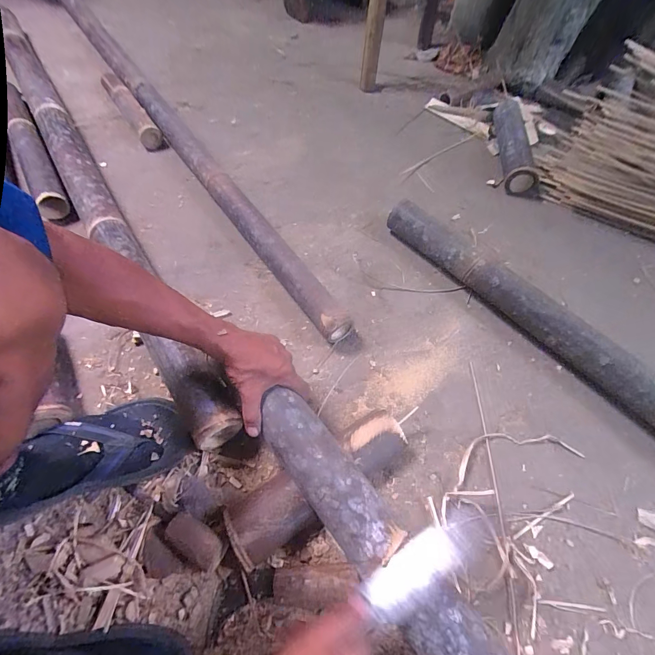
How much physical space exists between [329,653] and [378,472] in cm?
24.3

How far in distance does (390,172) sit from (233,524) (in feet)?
3.135

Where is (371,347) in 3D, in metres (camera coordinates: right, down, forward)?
(0.085, 0.039, 0.673)

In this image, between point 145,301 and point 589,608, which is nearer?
point 145,301

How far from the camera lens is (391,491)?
1.761 ft

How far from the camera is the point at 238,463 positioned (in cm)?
53.9

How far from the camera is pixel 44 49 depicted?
111.9 centimetres

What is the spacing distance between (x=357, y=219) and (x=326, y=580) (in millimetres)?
727

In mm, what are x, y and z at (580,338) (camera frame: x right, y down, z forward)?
(446, 20, 611)

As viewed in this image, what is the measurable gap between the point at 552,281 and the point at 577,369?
0.249 metres

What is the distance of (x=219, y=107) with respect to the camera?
106.2 centimetres

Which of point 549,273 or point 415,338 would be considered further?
point 549,273

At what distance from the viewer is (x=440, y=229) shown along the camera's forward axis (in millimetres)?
743

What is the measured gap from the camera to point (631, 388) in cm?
59.1

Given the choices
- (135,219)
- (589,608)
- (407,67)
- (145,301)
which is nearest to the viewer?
(145,301)

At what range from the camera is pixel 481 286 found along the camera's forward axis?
2.356 feet

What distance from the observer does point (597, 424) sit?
0.621 m

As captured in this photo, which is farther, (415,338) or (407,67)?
(407,67)

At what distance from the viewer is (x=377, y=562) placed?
39.7 centimetres

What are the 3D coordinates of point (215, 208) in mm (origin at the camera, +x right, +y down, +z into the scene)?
(-271, -287, 837)

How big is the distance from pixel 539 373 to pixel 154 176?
0.984m

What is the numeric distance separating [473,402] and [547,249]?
0.469 metres

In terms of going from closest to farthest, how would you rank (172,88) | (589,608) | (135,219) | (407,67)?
(589,608)
(135,219)
(172,88)
(407,67)
